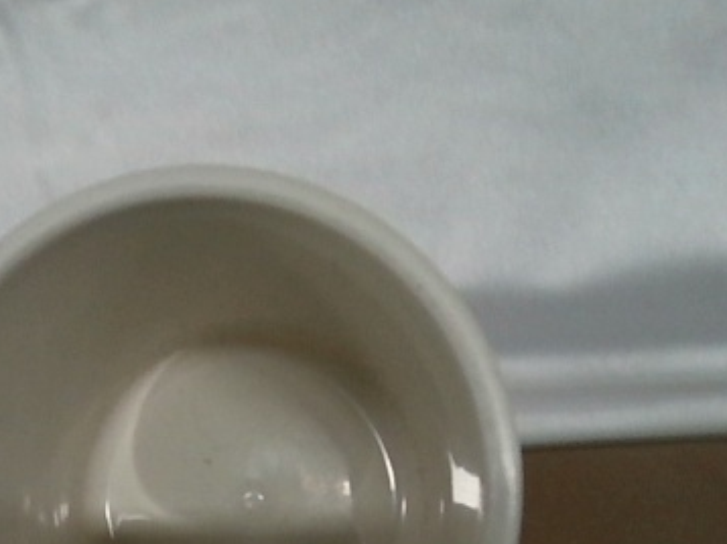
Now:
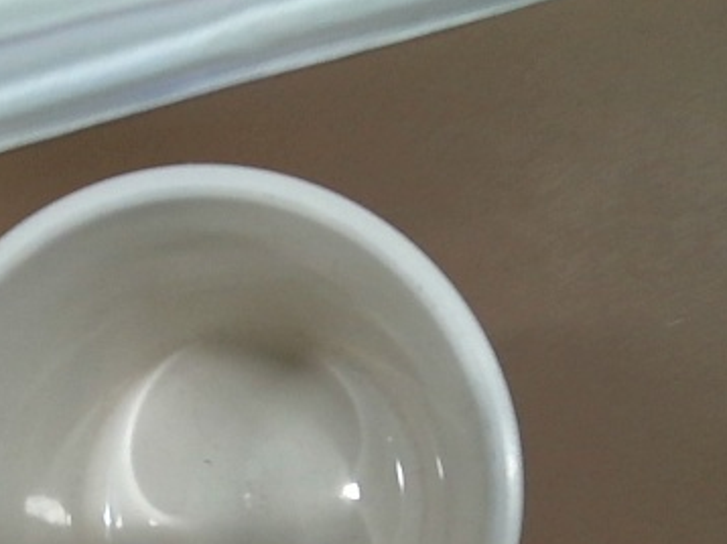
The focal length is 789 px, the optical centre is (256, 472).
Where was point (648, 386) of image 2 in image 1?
out of view
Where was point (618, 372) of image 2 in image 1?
out of view
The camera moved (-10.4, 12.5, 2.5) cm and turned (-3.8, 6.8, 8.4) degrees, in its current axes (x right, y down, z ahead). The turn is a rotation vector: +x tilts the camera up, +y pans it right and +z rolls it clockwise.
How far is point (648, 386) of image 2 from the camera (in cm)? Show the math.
In image 1: out of view, so can't triangulate
Depth ≈ 24.9 cm
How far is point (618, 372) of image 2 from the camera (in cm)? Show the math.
In image 1: out of view, so can't triangulate
Depth ≈ 25.0 cm
